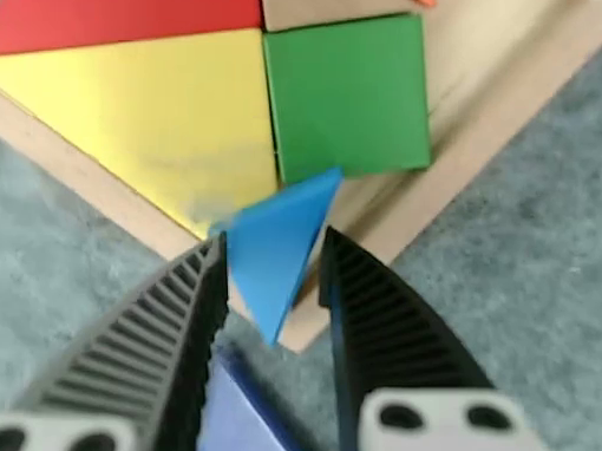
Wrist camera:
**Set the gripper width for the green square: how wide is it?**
It measures about 3.6 cm.

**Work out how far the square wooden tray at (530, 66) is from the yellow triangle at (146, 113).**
Roughly 9.1 cm.

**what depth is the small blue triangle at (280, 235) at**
12.1 cm.

